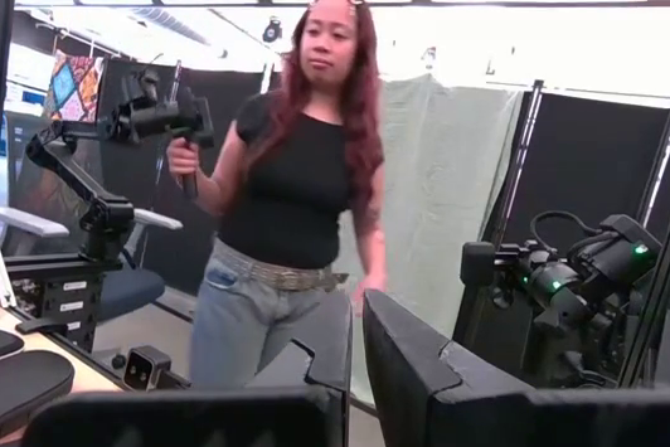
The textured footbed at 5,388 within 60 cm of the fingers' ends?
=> yes
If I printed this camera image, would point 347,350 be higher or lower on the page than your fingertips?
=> lower
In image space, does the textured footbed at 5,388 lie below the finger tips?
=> yes
